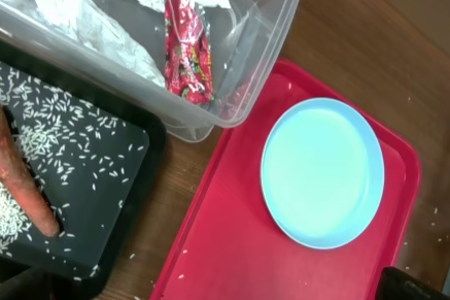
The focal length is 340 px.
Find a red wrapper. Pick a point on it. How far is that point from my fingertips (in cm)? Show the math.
Where the fingertips would meet: at (213, 284), depth: about 9.5 cm
Red wrapper: at (185, 46), depth: about 35.3 cm
Ahead = object depth - fingertip depth = 35.3 - 9.5 = 25.8 cm
Right of the fingertips: about -3.2 cm
Down from the fingertips: about -16.0 cm
Total distance = sqrt(ahead^2 + right^2 + down^2) = sqrt(25.8^2 + (-3.2)^2 + (-16.0)^2) = 30.5 cm
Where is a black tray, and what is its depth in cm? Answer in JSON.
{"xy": [124, 144], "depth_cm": 34.5}
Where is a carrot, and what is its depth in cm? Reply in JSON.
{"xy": [5, 160], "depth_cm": 28.6}
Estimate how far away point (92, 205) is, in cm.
33.3
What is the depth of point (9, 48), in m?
0.294
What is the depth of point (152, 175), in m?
0.337
